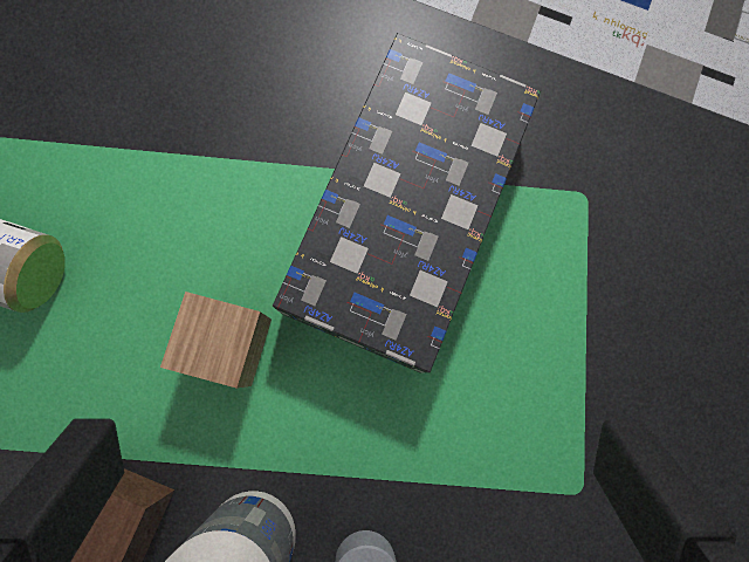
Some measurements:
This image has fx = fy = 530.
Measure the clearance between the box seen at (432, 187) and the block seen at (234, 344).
0.8cm.
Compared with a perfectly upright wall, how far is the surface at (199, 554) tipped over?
28 degrees.
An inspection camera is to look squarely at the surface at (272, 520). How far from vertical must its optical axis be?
90 degrees.
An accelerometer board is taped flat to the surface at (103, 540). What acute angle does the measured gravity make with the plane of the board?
90 degrees.
